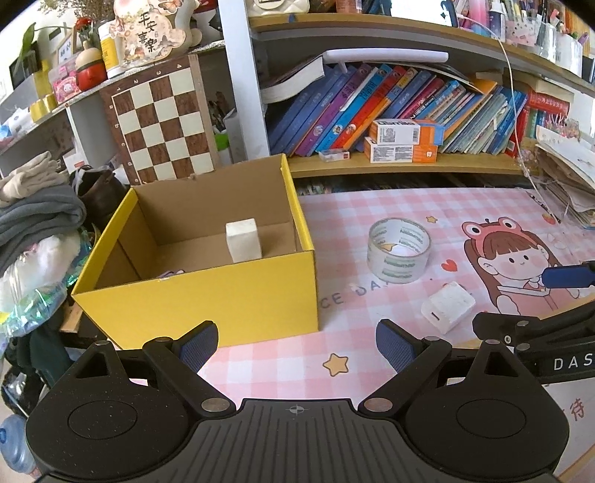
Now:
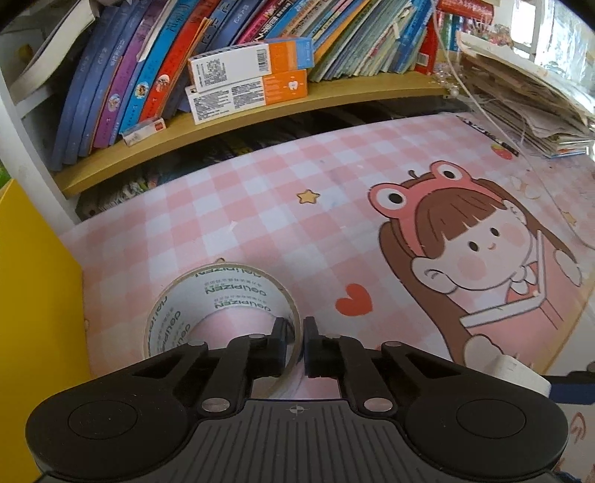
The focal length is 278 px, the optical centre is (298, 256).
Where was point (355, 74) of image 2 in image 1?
[465, 152]
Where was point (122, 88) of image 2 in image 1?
[326, 123]
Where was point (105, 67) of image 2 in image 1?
[317, 105]
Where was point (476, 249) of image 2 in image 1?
[512, 262]
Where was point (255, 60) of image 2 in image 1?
[411, 134]
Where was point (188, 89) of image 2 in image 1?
[368, 139]
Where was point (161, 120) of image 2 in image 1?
[347, 152]
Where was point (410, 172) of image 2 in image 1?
[486, 219]
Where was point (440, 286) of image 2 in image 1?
[490, 271]
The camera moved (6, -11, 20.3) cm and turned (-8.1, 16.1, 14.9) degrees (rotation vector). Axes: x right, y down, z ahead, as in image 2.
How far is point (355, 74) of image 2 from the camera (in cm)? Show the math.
In image 1: (465, 152)
Lens distortion: too large to triangulate
Estimated depth ≈ 36.2 cm
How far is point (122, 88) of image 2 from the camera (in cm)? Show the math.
In image 1: (326, 123)
Lens distortion: too large to triangulate
Estimated depth ≈ 24.5 cm
